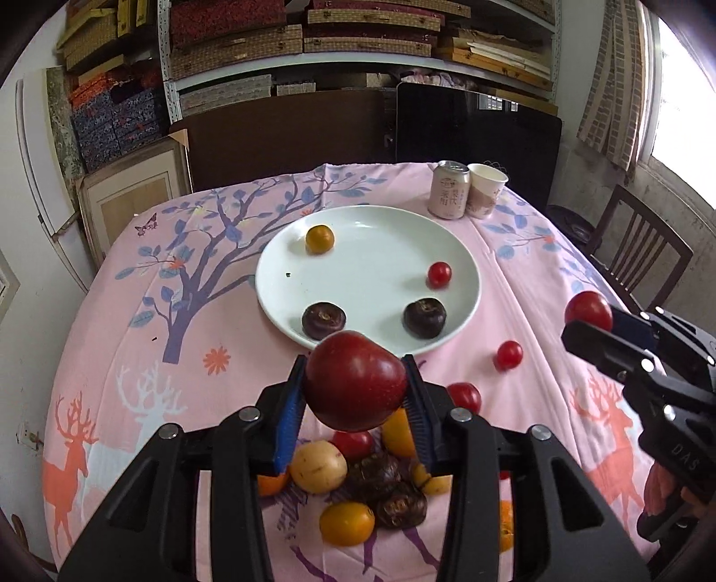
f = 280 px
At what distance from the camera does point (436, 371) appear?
24.8 cm
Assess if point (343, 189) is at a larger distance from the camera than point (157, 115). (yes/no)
no
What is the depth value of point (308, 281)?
32.2 cm
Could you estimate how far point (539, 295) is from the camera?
31.0 cm
